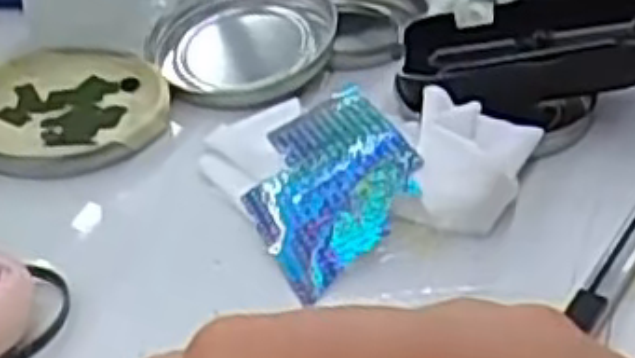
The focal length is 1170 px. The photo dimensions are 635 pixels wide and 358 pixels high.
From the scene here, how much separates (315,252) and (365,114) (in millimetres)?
61

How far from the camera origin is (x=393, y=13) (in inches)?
21.41

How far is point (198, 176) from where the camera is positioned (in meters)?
0.425

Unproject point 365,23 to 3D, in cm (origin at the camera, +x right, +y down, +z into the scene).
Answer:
(2.3, -7.5, 55.8)

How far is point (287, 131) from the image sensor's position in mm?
432

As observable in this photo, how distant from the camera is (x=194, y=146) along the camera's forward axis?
43.7 cm

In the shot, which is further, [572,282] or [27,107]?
[27,107]

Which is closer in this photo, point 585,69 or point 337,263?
point 337,263

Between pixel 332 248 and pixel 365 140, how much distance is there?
0.148 feet

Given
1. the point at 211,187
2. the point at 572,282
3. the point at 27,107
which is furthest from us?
the point at 27,107

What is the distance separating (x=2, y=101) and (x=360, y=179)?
0.526ft

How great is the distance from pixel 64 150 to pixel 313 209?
105 millimetres

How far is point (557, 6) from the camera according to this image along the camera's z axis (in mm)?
468

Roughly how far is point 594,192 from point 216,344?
30.4cm

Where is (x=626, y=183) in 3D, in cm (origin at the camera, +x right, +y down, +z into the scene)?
(11.5, 0.2, 42.9)

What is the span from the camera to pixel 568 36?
1.540ft

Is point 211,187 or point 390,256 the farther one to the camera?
point 211,187

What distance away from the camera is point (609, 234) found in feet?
1.302

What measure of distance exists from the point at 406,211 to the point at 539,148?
0.249ft

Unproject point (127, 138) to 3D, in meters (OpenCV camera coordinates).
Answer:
(-0.071, -0.015, 0.444)

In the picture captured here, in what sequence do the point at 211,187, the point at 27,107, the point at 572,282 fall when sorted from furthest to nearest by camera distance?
the point at 27,107 → the point at 211,187 → the point at 572,282

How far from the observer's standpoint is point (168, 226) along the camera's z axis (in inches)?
15.86

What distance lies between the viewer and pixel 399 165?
1.297 feet
